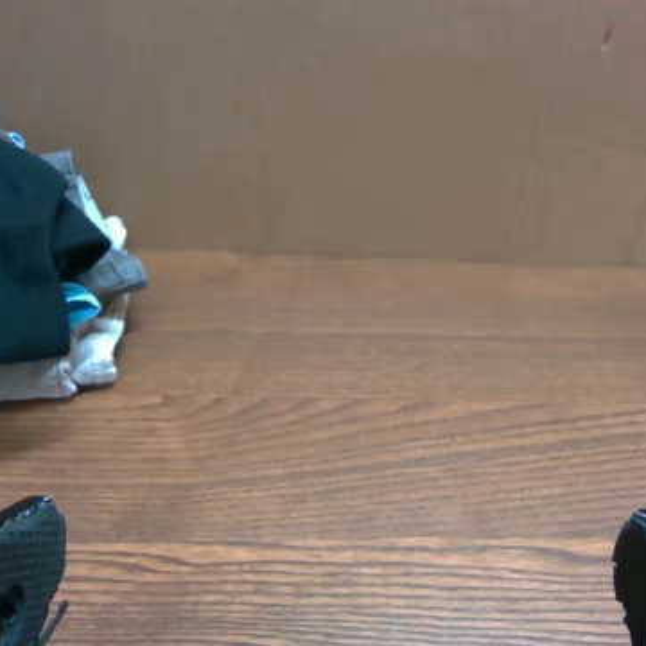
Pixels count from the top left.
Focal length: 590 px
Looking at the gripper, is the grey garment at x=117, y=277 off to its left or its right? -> left
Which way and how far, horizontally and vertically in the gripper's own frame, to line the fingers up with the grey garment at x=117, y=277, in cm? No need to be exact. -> You'd move 16 centimetres left and 8 centimetres down.
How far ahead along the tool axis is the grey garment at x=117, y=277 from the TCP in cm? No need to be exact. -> About 31 centimetres, forward only.
